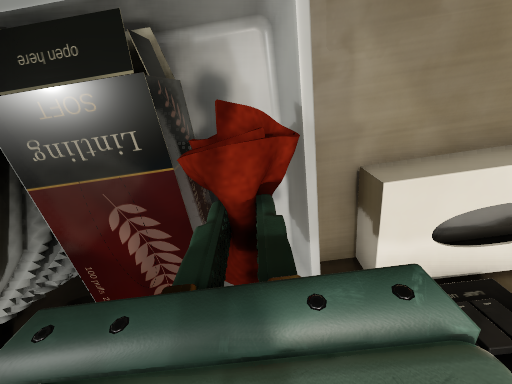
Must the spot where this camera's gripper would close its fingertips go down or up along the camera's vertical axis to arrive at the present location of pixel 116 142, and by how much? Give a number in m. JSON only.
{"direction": "up", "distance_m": 0.046}

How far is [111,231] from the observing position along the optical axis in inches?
7.23

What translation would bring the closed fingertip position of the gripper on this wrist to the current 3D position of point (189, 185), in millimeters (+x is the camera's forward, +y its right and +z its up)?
(40, -49, 18)

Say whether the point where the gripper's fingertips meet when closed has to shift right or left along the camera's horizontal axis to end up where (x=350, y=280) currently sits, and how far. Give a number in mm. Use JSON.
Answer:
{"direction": "right", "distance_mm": 33}

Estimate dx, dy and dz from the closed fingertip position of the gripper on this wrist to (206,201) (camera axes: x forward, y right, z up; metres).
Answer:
(0.087, -0.044, 0.002)

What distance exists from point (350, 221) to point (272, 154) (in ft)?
0.63

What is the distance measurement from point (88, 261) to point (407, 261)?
1.012 feet

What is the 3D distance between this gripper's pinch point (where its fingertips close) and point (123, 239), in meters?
0.11

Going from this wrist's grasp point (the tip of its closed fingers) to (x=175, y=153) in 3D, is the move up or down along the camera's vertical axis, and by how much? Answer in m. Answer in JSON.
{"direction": "up", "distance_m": 0.041}

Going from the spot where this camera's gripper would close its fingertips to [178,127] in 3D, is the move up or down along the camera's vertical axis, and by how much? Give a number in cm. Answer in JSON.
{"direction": "up", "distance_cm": 6.5}

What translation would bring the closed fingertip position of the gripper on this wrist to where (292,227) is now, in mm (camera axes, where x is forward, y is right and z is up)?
(113, 51, -30)

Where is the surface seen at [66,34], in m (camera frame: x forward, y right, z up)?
(0.135, -0.113, 0.094)

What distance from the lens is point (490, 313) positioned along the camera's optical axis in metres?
0.20

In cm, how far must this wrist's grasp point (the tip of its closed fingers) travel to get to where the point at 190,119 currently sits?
12.3

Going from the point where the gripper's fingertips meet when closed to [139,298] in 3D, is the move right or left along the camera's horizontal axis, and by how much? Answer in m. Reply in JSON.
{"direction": "left", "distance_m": 0.025}

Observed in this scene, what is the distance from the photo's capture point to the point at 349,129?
9.07 inches

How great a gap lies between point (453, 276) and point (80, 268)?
37.6 cm

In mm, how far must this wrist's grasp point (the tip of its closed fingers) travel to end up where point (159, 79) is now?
111

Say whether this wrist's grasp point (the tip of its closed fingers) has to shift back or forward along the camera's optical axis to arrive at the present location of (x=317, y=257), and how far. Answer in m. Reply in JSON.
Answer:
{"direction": "forward", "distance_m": 0.067}

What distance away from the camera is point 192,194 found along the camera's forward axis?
0.645 ft
